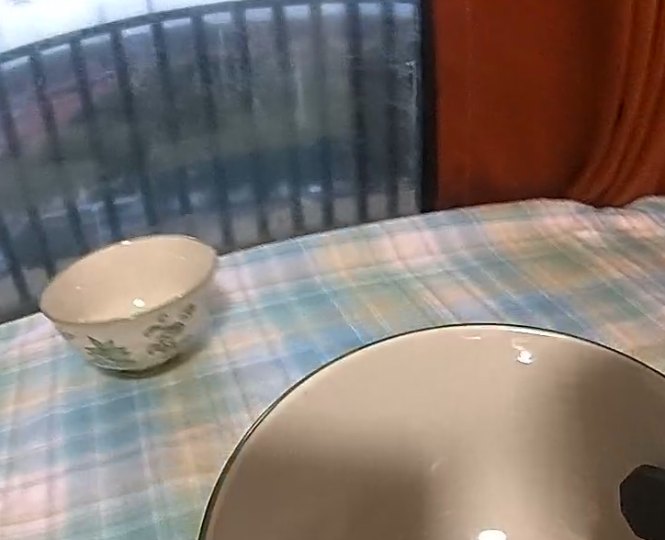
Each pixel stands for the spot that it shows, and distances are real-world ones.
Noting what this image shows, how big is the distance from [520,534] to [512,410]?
0.035 m

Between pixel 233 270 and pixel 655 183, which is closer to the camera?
pixel 233 270

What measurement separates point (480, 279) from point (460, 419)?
35.5 cm

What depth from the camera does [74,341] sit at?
329 millimetres

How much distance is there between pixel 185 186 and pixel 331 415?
584mm

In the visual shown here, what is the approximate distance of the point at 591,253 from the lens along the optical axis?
53.2 centimetres

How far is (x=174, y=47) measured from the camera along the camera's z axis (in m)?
0.589

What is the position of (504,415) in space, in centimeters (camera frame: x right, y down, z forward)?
(4.6, 3.6, 14.0)

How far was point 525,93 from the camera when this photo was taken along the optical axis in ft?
1.845

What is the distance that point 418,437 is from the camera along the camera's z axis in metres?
0.137

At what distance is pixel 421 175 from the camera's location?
0.764 meters

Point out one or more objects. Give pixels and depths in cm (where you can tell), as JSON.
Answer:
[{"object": "small floral bowl", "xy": [133, 302]}, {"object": "large cream bowl", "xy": [482, 500], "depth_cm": 13.8}]

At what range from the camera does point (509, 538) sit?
13.5 cm

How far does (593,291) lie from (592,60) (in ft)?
0.844

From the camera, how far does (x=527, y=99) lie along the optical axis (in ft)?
1.855

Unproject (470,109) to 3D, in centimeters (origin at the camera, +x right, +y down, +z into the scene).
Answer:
(14.4, -17.7, 57.5)

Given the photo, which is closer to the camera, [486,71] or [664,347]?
[664,347]

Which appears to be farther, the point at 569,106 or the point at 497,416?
the point at 569,106
